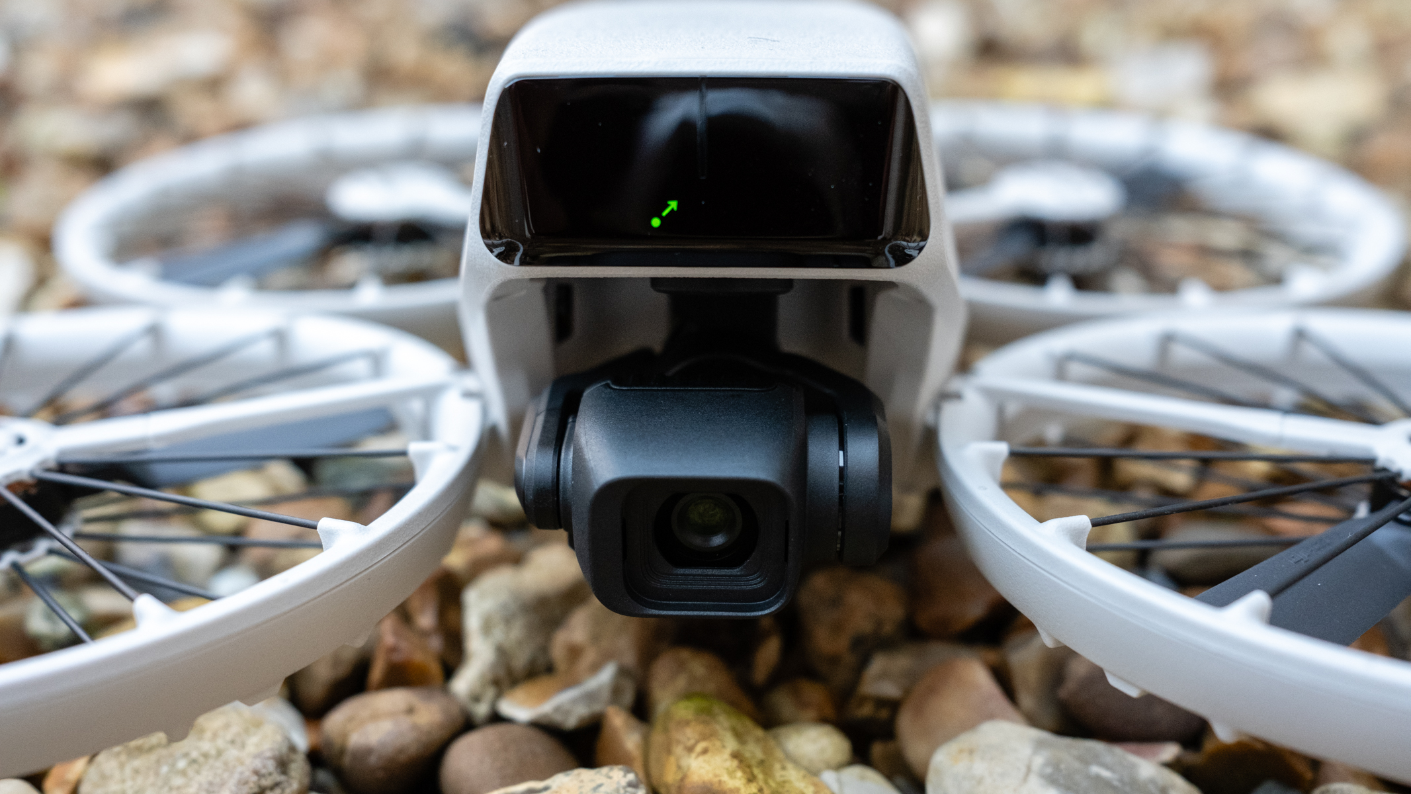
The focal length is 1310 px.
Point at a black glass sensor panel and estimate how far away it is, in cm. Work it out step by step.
Pixel: (704, 171)
Opposite edges: (489, 171), (920, 175)
Span in the image = sqrt((920 - 489)^2 + (175 - 171)^2) = 431 px
True span: about 3.7 cm
Distance from the camera = focal length * true span / span in the image = 1310 * 3.7 / 431 = 11.2 cm
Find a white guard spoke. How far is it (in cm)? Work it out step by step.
Pixel: (1206, 419)
Opposite edges: (970, 385), (1410, 457)
Span in the image = sqrt((1410 - 970)^2 + (457 - 385)^2) = 446 px
True span: about 4.5 cm
Distance from the camera = focal length * true span / span in the image = 1310 * 4.5 / 446 = 13.2 cm
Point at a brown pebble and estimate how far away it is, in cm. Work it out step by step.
Pixel: (1122, 708)
Opposite edges: (1060, 684), (1193, 736)
Span in the image = sqrt((1193 - 1060)^2 + (736 - 684)^2) = 143 px
True span: about 1.4 cm
Distance from the camera = focal length * true span / span in the image = 1310 * 1.4 / 143 = 12.8 cm
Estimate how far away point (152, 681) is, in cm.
10.4
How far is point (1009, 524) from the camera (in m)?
0.115
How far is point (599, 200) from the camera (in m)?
0.114
